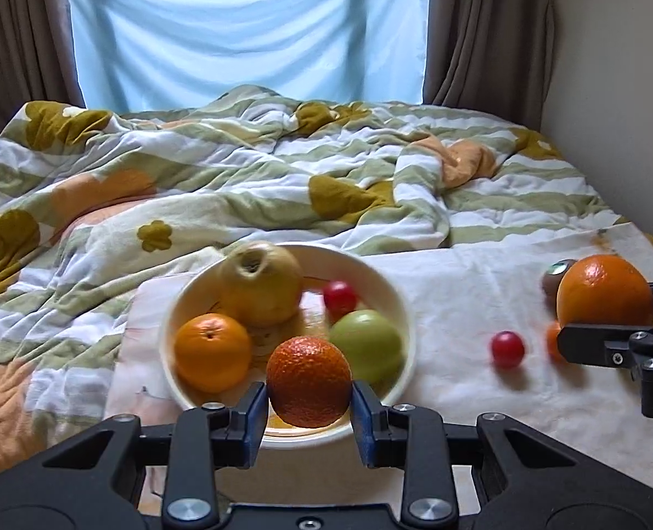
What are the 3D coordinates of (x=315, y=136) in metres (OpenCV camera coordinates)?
(-0.027, -0.351, 1.077)

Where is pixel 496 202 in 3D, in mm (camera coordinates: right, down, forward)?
(386, -147, 868)

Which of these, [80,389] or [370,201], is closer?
[80,389]

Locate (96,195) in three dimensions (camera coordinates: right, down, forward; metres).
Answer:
(-0.481, -0.155, 0.760)

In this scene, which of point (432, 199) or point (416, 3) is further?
point (416, 3)

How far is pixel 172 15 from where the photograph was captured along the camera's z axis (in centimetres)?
118.2

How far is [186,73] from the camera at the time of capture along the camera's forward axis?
52.40 inches

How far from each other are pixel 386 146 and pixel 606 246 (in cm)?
63.9

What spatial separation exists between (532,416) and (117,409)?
324 mm

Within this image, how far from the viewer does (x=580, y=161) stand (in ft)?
3.713

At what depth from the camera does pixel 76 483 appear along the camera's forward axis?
0.058m

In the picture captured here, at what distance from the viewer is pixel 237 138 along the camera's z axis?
3.019 ft

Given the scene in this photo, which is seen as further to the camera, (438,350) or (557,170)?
(557,170)

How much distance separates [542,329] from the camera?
0.344 m

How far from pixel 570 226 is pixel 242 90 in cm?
103.5

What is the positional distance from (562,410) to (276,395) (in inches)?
10.41

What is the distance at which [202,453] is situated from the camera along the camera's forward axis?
0.258 feet

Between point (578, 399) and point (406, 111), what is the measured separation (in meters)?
1.104

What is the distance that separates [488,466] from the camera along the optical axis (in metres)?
0.081

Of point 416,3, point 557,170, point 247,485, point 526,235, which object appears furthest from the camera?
point 416,3

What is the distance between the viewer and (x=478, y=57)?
4.099 feet

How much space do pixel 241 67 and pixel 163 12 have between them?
36.6cm

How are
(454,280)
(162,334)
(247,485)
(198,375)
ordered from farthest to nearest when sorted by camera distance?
1. (454,280)
2. (162,334)
3. (198,375)
4. (247,485)
